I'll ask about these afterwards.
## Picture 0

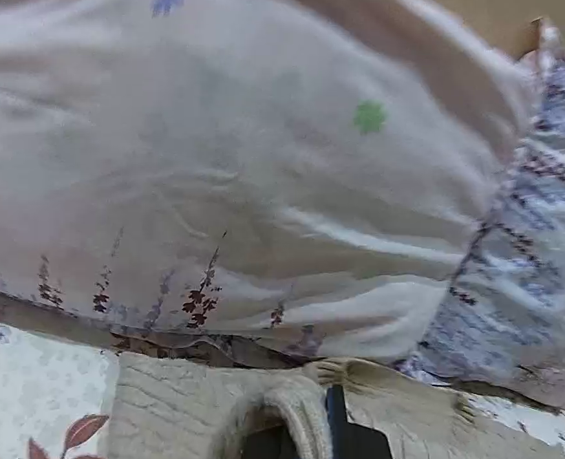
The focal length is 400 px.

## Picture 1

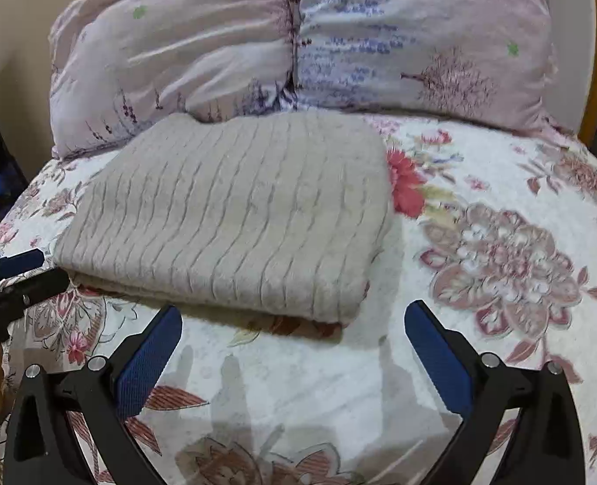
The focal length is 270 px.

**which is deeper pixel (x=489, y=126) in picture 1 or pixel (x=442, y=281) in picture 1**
Pixel (x=489, y=126) in picture 1.

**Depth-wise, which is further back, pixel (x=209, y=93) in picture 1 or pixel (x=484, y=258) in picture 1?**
Pixel (x=209, y=93) in picture 1.

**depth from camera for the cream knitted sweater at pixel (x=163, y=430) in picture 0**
20.7 centimetres.

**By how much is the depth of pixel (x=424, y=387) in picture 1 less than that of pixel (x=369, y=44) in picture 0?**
9.6 centimetres.

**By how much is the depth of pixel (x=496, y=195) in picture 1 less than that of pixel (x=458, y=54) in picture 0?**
4.0 centimetres.

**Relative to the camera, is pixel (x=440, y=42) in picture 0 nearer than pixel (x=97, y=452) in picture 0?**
No.

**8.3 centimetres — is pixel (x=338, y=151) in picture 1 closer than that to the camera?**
No.

